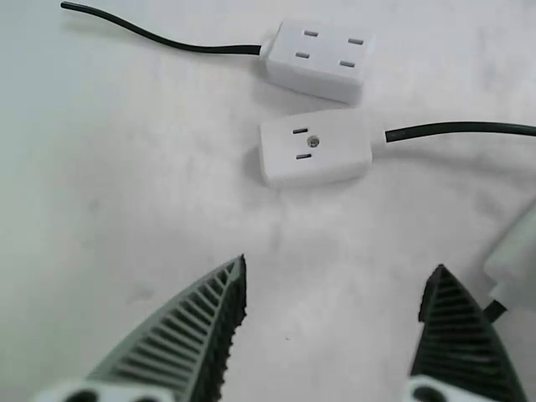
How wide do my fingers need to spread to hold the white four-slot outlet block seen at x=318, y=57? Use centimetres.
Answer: 3.1 centimetres
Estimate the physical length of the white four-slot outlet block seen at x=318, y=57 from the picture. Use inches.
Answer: That's around 1.9 inches.
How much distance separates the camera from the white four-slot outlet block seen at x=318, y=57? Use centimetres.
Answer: Looks like 16.4 centimetres.
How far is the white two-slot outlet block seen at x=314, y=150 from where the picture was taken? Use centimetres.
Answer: The white two-slot outlet block seen at x=314, y=150 sits about 15.8 centimetres away.
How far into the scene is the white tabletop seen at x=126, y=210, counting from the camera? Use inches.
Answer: Roughly 7.0 inches.
